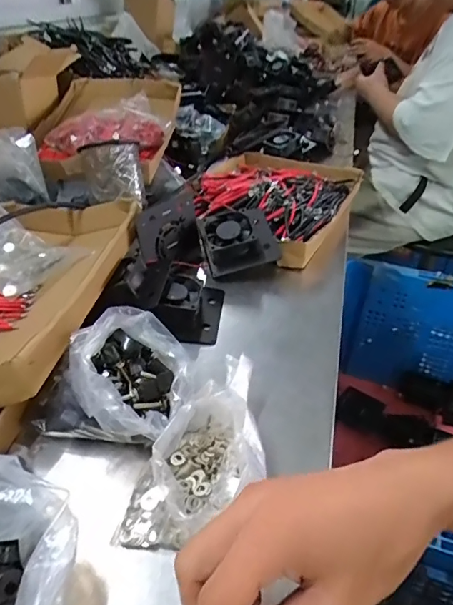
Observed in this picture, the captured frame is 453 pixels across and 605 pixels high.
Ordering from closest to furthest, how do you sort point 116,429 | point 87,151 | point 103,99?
point 116,429 → point 87,151 → point 103,99

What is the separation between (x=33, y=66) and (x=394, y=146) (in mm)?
933

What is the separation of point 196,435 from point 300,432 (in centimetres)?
8.5

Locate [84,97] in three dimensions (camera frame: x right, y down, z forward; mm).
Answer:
(-297, -429, 977)

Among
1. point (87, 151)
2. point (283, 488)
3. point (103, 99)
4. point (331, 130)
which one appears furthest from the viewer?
point (331, 130)

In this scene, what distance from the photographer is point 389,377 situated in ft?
3.651

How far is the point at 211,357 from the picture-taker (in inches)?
18.35

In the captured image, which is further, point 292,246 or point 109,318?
point 292,246

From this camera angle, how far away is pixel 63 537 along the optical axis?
0.271 m

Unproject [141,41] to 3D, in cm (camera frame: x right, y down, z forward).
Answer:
(-25.1, -76.9, 137.4)

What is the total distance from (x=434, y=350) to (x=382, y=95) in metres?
0.832

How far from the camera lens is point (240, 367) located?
0.396m

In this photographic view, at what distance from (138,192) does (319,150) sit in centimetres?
50.8

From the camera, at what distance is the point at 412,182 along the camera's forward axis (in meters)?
1.235

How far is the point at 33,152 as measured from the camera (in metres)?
0.706

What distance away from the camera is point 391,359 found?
3.538ft

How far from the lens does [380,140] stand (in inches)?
55.82

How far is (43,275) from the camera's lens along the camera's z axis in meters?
0.547

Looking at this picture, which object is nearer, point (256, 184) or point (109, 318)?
point (109, 318)

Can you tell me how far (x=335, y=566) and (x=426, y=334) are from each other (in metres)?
0.880

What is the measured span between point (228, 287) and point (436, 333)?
614 millimetres

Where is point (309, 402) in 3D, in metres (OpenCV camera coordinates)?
(0.073, 0.089, 0.413)

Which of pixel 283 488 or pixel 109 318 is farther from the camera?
pixel 109 318
